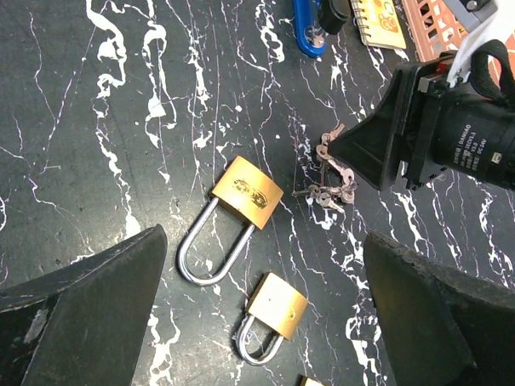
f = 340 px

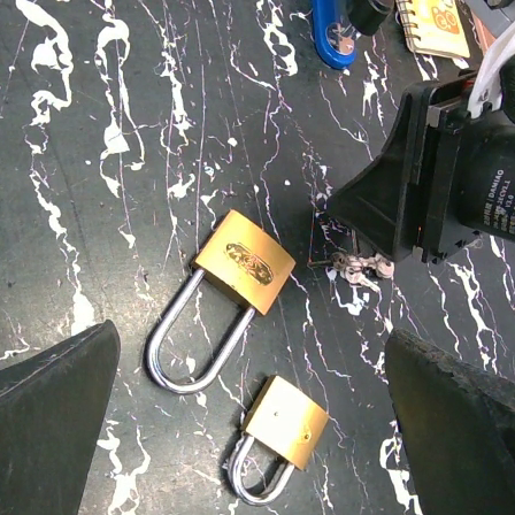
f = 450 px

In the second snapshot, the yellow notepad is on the right.
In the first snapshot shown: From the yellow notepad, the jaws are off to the left as seen in the photo.
